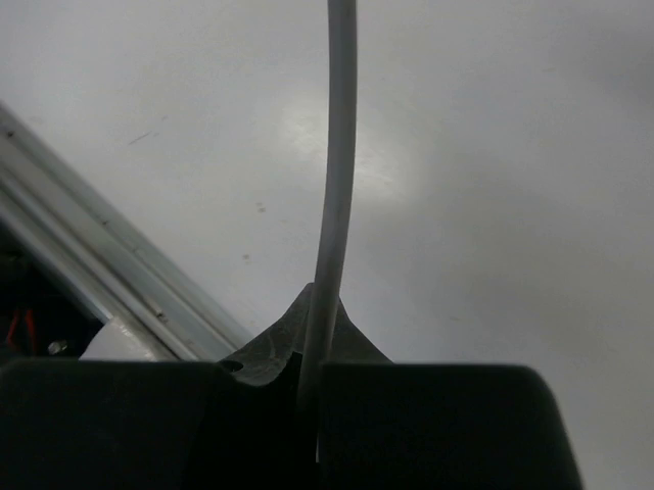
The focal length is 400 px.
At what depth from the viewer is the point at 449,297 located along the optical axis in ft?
0.91

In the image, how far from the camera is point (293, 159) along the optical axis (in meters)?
0.31

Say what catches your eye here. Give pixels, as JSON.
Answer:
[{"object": "cable", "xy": [337, 153]}]

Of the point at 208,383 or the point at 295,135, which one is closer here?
the point at 208,383

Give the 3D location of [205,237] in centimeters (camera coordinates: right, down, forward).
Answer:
(-10.5, -0.4, 32.3)

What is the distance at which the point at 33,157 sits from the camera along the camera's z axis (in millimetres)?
367

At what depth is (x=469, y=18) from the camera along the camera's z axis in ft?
0.91

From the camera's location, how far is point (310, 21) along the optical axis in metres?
0.31

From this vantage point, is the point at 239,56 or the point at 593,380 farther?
the point at 239,56

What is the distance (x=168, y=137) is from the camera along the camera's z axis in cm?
33.2

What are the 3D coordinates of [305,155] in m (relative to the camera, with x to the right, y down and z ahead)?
(-0.024, -0.065, 0.304)

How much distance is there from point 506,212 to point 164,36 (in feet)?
1.01

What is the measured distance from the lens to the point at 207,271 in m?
0.32

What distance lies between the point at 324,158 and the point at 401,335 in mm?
141

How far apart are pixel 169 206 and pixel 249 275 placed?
9.2 centimetres

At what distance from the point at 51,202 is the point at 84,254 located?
6.1 centimetres

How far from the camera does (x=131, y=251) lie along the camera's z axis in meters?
0.34

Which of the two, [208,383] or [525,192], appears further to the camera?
[525,192]
